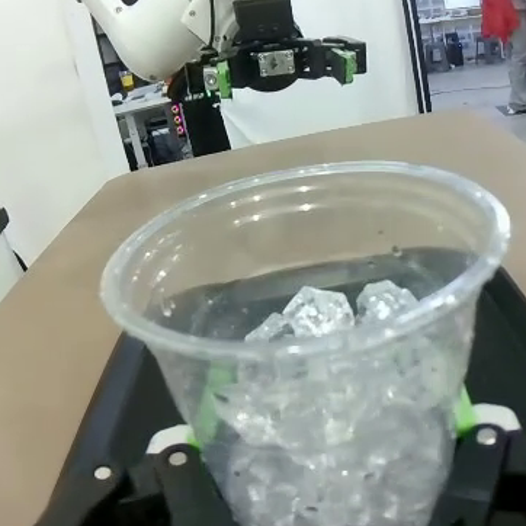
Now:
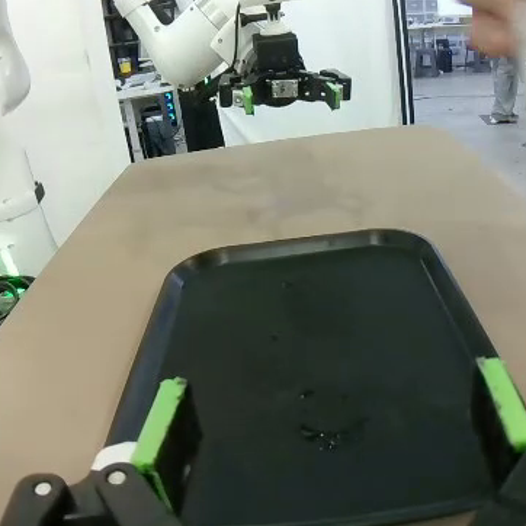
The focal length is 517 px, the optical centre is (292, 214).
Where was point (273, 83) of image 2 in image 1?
[260, 57]
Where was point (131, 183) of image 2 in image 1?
[108, 201]
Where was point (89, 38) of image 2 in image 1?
[77, 47]
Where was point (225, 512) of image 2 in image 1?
out of view
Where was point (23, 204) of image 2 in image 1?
out of view
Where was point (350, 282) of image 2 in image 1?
hidden
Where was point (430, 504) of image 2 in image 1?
out of view
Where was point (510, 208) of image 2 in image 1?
out of view
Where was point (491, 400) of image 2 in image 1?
on the gripper
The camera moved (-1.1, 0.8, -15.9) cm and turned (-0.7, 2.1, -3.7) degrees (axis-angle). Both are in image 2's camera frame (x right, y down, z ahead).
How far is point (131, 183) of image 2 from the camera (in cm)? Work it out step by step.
In image 1: (108, 201)
Lens distortion: too large to triangulate
Estimated depth ≈ 82.2 cm
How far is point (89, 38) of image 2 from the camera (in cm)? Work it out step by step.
In image 1: (77, 47)
Lens distortion: too large to triangulate
Estimated depth ≈ 161.2 cm
